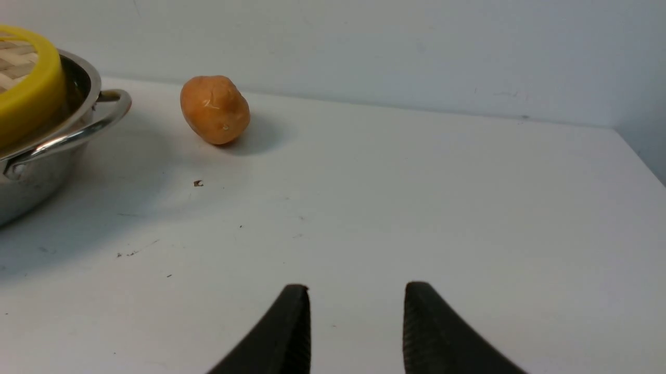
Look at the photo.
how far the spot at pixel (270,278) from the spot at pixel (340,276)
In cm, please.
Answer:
approx. 4.9 cm
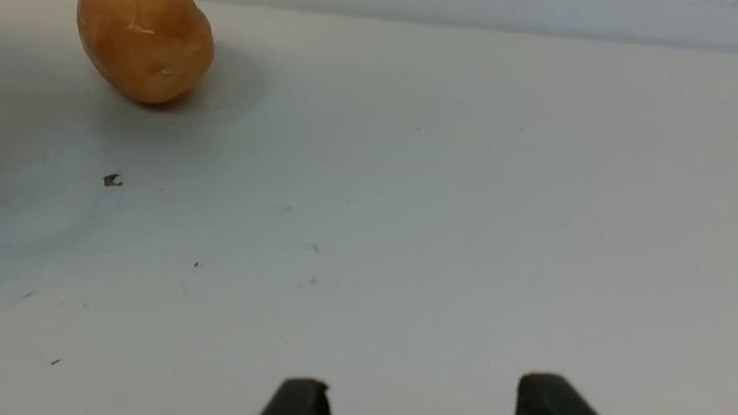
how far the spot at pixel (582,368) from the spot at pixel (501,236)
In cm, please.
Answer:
approx. 8.1 cm
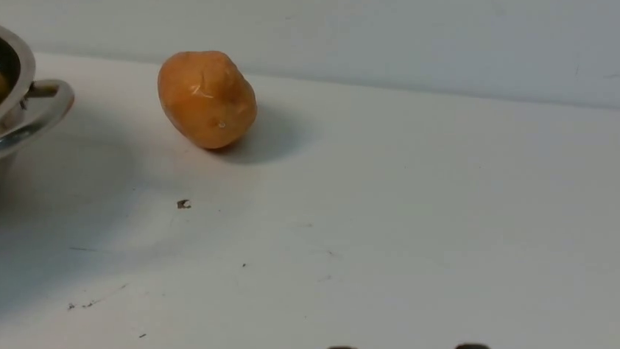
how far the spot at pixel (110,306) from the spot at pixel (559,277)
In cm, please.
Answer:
approx. 24.3 cm
